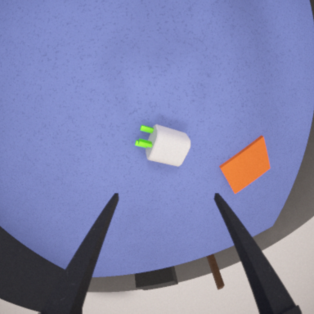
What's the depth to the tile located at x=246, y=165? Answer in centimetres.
27.0
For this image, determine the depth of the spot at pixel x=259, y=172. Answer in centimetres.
28.8
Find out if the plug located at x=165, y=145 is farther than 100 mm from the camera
yep
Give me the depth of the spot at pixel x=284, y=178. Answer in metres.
0.336
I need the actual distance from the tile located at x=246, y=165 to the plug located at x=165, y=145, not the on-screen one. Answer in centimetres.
18.0
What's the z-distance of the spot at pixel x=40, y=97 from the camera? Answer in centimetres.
16.0
